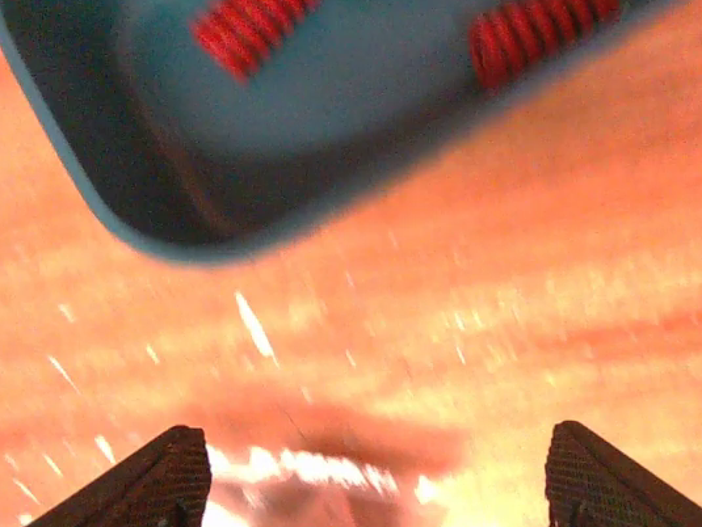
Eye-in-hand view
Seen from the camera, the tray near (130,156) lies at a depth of 21 cm.
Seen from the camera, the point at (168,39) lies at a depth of 24 cm.
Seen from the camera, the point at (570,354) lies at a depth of 21 cm.
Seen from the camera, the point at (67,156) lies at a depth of 17 cm.
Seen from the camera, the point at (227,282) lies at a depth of 23 cm.
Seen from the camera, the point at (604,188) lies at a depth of 21 cm.
